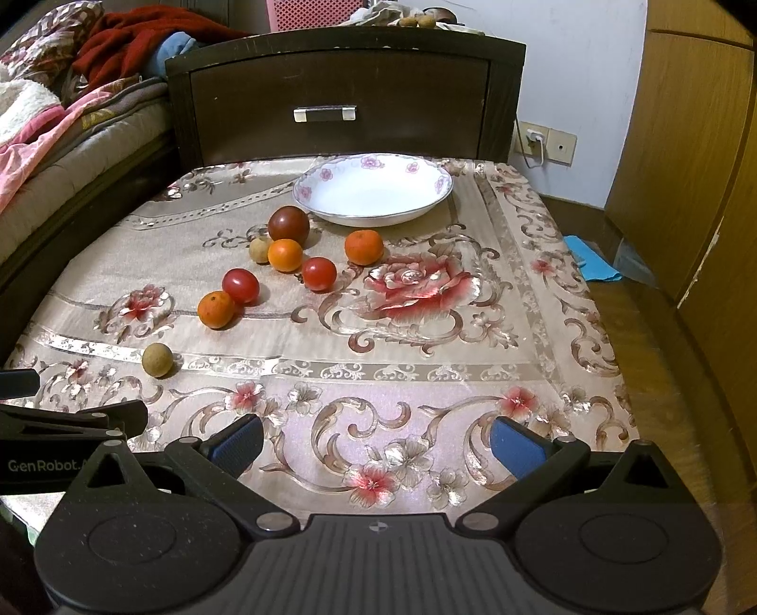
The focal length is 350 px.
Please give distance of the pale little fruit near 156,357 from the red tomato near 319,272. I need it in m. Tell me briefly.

About 0.145 metres, straight-line.

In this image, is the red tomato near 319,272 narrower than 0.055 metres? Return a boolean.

true

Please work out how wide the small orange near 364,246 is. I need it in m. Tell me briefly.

I'd put it at 0.034 metres.

